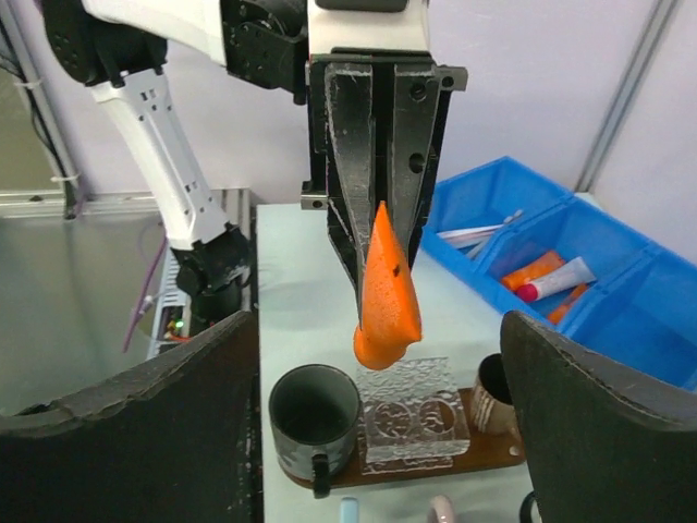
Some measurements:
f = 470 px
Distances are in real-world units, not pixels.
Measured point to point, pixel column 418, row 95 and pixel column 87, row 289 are 66.0 centimetres apart.
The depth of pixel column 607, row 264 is 76.0 centimetres.
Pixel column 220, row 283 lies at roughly 59.9 centimetres from the camera.
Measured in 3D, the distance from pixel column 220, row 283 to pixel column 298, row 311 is 13.9 centimetres.
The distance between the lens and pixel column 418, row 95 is 21.3 centimetres.
